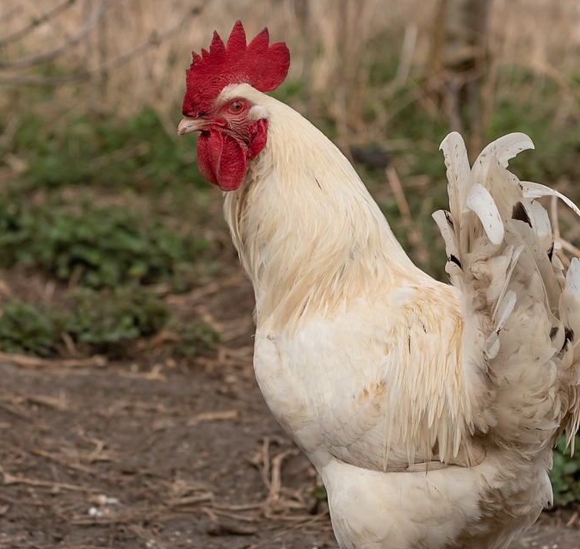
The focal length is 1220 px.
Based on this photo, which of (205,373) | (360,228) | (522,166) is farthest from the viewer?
(522,166)

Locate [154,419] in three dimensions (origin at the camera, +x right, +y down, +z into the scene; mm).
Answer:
(-664, 713, 6009)

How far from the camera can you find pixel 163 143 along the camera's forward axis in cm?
883

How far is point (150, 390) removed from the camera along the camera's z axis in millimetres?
6319

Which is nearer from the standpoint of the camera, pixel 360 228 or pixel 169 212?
pixel 360 228

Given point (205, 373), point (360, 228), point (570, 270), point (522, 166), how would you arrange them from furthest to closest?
point (522, 166) → point (205, 373) → point (360, 228) → point (570, 270)

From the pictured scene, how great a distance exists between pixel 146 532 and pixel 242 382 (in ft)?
5.47

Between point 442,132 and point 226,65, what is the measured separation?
5.27 metres

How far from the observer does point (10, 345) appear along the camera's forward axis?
6.68m

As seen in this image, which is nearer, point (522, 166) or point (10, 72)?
point (522, 166)

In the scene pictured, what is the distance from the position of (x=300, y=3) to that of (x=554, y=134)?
94.1 inches

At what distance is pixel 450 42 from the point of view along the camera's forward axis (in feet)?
29.4

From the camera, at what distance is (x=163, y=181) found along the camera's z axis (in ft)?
27.9

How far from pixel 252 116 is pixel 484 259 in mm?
991

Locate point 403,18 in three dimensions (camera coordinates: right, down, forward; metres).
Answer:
(0.99, -2.22, 10.66)

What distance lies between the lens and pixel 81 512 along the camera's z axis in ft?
16.8

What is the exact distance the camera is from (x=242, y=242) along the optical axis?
3723 mm

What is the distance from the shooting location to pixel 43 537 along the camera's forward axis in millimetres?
4891

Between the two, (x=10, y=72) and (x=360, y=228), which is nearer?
(x=360, y=228)

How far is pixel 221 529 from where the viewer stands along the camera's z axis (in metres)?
5.06

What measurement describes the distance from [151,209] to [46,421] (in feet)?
8.68

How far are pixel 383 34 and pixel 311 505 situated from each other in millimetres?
6058

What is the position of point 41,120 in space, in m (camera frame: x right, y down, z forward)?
(-1.84, -1.14, 9.32)
